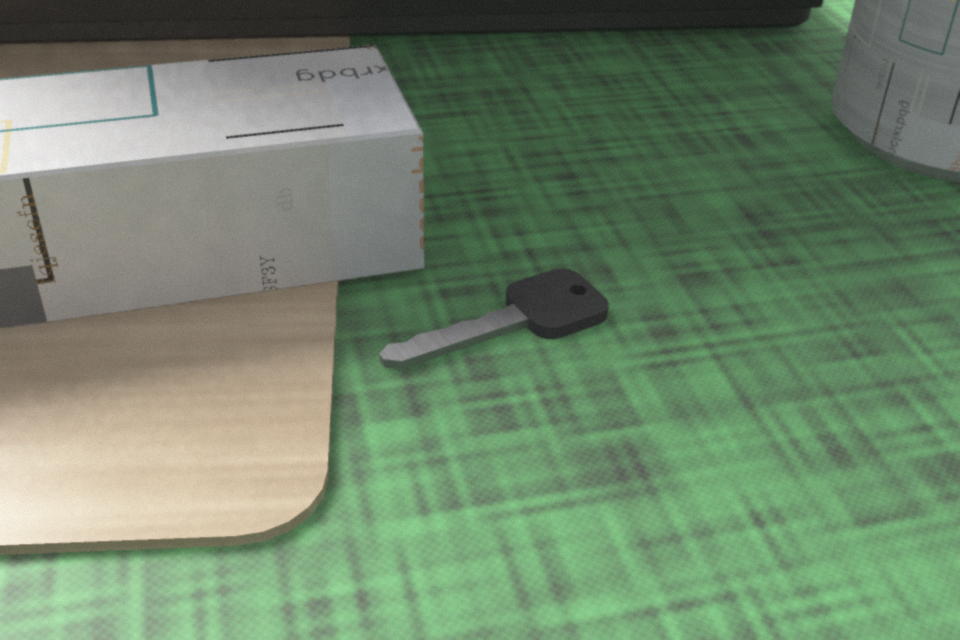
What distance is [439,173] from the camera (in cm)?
29.2

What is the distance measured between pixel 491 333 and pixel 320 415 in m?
0.04

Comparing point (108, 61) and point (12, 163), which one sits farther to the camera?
point (108, 61)

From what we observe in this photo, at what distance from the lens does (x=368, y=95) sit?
24.2cm

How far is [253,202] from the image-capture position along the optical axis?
228mm

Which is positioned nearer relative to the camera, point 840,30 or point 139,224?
point 139,224

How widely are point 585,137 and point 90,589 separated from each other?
18.8 cm

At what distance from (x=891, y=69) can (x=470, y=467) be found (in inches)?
6.49

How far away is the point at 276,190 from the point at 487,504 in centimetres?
8.1

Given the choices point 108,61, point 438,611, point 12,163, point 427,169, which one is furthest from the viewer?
point 108,61

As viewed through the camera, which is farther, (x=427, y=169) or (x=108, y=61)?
(x=108, y=61)

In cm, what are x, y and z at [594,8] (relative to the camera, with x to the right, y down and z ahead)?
(3.7, -10.2, 35.8)

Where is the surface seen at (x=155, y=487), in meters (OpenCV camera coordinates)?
(-0.058, 0.030, 0.194)

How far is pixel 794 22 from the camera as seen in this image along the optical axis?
1.216ft

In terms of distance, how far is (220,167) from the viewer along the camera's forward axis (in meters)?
0.22

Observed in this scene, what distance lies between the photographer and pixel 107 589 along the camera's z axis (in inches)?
7.05

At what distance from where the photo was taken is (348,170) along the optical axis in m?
0.23

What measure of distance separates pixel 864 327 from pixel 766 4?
0.533ft

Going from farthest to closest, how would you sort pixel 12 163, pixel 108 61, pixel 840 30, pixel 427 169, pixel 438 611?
1. pixel 840 30
2. pixel 108 61
3. pixel 427 169
4. pixel 12 163
5. pixel 438 611

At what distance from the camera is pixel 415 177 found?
236mm

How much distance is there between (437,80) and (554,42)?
49 millimetres

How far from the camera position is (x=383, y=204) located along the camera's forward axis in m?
0.24

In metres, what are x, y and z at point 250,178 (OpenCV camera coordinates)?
(-0.047, -0.029, 0.225)
